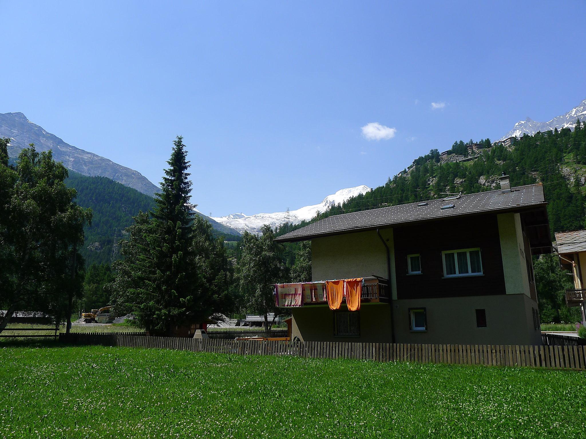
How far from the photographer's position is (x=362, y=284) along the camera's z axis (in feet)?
73.3

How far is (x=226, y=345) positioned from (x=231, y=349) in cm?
38

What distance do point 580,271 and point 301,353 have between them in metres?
26.7

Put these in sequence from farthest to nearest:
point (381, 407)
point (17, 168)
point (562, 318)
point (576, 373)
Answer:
point (562, 318), point (17, 168), point (576, 373), point (381, 407)

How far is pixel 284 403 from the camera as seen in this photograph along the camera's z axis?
9977 mm

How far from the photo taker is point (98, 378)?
13.4 m

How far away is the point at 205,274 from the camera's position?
1666 inches

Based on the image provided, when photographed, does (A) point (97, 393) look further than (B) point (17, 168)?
No

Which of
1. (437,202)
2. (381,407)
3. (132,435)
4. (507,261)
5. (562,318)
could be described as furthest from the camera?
(562,318)

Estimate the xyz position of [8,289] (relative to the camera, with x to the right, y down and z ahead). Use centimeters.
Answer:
(-2022, 498, 2866)

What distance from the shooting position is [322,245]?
26516mm

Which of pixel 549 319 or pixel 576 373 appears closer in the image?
pixel 576 373

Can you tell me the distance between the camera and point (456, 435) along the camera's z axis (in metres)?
7.66

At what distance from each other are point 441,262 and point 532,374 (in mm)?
9374

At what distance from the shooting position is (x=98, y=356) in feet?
65.7

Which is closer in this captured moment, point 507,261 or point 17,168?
point 507,261

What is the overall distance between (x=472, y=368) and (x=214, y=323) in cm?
3236

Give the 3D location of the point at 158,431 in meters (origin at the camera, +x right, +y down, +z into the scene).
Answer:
(-2.63, 4.16, 7.89)

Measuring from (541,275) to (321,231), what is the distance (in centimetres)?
7001

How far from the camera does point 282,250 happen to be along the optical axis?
55.3 metres

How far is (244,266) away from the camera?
177 feet

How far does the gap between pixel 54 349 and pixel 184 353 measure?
31.6 feet

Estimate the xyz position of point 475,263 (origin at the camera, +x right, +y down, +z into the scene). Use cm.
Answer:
(986, 237, 2175)
